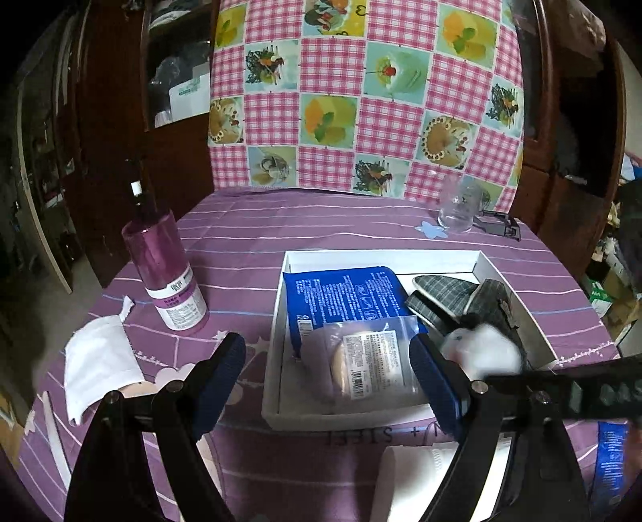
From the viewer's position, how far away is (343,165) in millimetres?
513

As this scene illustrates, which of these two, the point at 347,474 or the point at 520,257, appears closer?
the point at 347,474

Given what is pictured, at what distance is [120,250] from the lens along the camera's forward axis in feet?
2.62

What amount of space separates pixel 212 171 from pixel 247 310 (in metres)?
0.46

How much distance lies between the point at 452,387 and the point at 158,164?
32.67 inches

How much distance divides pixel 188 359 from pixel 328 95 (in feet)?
1.64

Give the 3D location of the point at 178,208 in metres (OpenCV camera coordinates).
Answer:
(-0.464, -0.191, 0.652)

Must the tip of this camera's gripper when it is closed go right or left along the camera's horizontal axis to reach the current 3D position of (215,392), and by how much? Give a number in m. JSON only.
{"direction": "left", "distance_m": 0.041}

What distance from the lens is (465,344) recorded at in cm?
14.4

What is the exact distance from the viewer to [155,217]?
179mm

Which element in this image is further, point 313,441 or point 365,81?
point 365,81

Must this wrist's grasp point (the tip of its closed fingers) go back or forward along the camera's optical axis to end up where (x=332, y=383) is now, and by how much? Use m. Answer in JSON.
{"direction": "forward", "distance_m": 0.040}

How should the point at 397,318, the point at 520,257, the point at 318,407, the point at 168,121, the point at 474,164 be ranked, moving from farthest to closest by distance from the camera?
1. the point at 168,121
2. the point at 474,164
3. the point at 520,257
4. the point at 397,318
5. the point at 318,407

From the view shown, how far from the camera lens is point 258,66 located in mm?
368

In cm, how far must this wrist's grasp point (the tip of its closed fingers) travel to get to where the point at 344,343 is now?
5.6

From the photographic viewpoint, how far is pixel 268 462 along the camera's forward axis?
141 mm

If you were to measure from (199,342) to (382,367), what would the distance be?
0.622 feet

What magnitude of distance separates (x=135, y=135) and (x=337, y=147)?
64.3 cm

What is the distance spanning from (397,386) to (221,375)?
14.2 centimetres

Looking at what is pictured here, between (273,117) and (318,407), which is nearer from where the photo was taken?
(318,407)

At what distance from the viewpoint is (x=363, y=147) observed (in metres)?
0.47

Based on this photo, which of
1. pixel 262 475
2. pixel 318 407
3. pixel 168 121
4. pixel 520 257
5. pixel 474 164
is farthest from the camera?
pixel 168 121

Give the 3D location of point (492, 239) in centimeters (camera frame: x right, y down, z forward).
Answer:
(33.1, -6.1, 40.8)

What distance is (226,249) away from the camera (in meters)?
0.38

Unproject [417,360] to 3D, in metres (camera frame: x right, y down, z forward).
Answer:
(0.043, 0.043, 0.106)

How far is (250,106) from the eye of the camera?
1.423ft

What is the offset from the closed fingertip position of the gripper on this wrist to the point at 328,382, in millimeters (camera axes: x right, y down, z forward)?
(2, 50, 42)
